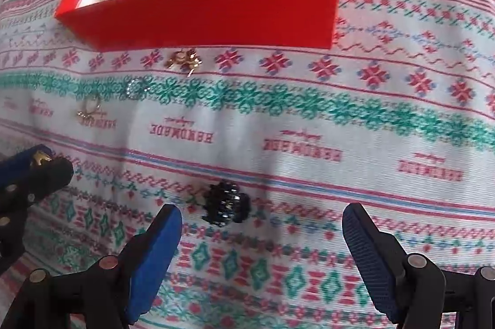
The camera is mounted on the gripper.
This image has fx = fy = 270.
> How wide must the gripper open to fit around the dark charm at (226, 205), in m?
0.023 m
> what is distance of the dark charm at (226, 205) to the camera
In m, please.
0.130 m
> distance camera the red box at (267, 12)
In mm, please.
125 mm
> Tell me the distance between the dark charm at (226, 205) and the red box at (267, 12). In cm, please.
9.9 cm
